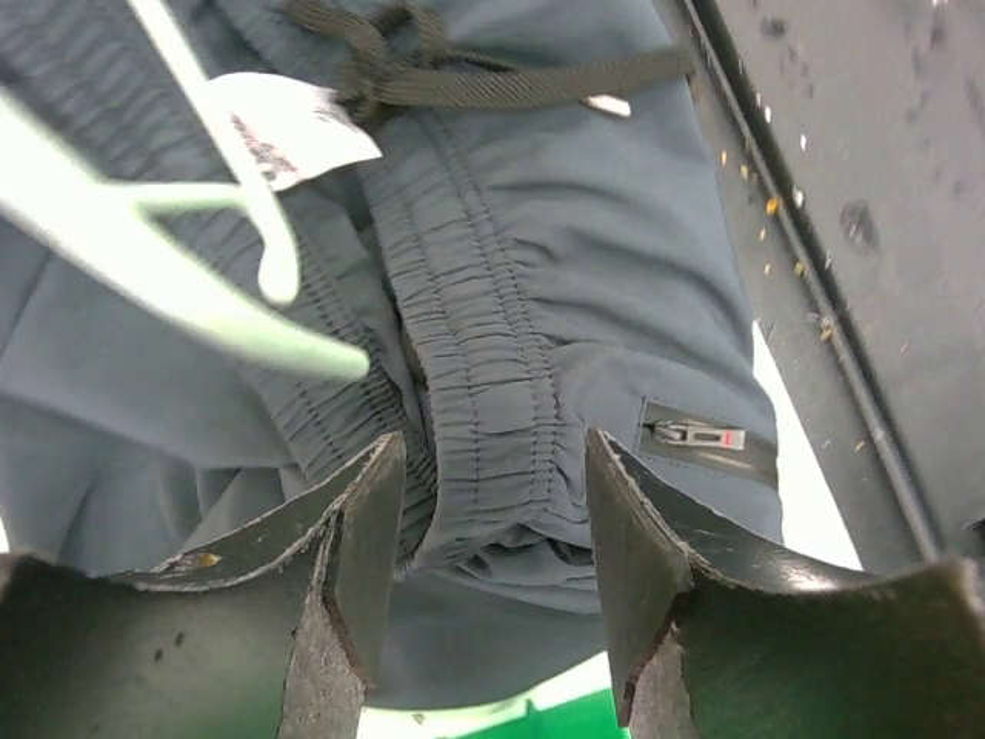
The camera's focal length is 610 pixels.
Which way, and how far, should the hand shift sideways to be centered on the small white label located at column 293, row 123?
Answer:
Left 2.3 in
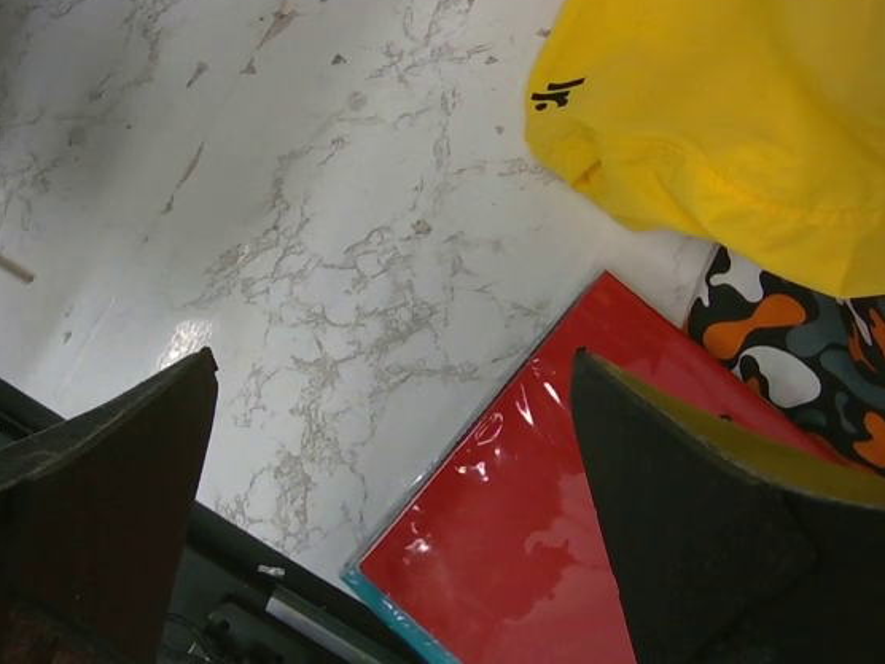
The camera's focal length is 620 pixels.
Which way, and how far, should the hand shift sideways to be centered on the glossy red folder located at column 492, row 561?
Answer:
Right 2.3 in
